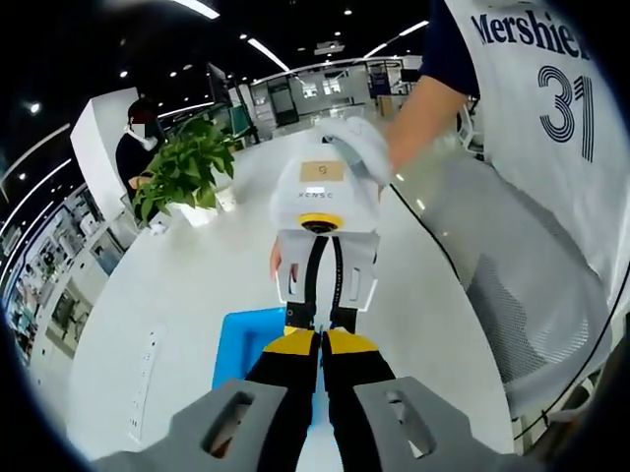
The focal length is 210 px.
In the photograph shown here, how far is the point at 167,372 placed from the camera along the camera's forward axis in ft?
0.787

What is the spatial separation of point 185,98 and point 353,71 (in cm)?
461.1

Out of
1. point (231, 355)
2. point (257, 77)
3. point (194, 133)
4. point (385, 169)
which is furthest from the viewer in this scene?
point (257, 77)

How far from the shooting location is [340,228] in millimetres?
131

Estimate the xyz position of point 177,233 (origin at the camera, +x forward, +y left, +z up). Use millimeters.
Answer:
(647, 525, 15)

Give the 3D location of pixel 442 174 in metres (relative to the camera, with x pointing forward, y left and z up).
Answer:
(0.357, -0.253, 0.129)

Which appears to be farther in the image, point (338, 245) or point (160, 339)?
point (160, 339)

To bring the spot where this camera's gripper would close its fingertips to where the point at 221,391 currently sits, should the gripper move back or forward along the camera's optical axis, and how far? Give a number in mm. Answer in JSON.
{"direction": "back", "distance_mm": 71}

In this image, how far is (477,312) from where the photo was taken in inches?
9.27

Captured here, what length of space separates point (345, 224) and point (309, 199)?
0.029 m

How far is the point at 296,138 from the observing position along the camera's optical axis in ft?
4.555

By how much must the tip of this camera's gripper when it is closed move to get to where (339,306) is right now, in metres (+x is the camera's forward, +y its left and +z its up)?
(0.045, -0.013, 0.003)

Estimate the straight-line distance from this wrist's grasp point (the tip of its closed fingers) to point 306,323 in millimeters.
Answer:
53

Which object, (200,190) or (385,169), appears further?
(200,190)

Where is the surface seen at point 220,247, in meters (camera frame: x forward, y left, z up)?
(0.505, 0.260, -0.025)

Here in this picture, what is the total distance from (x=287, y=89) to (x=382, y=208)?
614.6 cm

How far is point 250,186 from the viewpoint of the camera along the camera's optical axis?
797 mm

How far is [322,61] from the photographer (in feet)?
13.936

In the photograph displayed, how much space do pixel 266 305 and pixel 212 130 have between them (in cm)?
53.6

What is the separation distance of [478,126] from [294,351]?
2312 millimetres

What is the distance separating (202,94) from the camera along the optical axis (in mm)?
3736

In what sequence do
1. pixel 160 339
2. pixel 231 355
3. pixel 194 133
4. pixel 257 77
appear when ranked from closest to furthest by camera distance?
pixel 231 355 → pixel 160 339 → pixel 194 133 → pixel 257 77

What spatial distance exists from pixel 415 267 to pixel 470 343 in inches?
6.29

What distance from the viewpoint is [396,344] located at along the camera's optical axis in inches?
9.21

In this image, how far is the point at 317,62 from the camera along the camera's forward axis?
14.028ft

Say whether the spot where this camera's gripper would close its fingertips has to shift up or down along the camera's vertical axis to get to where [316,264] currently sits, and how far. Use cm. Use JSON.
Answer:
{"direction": "up", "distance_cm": 3.6}
